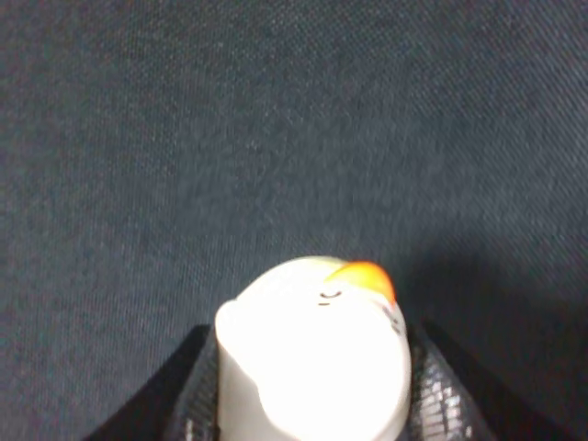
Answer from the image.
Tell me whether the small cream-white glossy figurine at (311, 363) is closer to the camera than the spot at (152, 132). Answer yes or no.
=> yes
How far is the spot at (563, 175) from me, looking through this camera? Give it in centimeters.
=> 21.2 cm
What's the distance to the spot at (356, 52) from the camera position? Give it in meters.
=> 0.202 m
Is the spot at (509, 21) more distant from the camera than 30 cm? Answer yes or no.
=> no
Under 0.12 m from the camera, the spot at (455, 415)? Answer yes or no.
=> yes
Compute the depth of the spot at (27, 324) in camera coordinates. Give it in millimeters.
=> 222 mm
